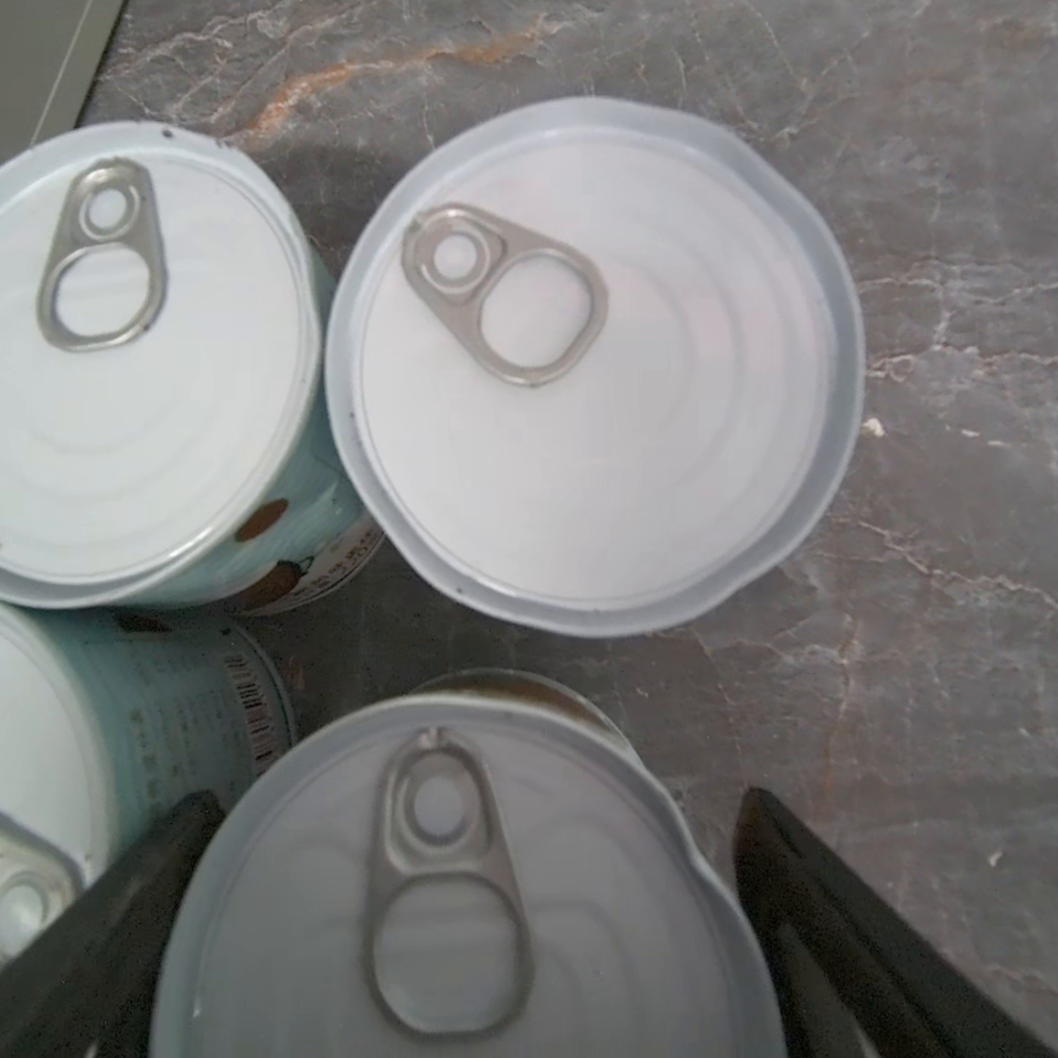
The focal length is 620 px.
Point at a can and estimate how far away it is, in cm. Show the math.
Position in the image: (106, 446)
Endpoints: (56, 137), (149, 605)
Size in pixels = √((149 - 56)² + (605 - 137)²) = 477 px
Physical size ≈ 7.7 cm
Distance from the camera = focal length · physical size / size in pixels = 620 · 7.7 / 477 = 10.0 cm
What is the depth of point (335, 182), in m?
0.169
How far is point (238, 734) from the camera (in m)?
0.117
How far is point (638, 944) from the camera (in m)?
0.076
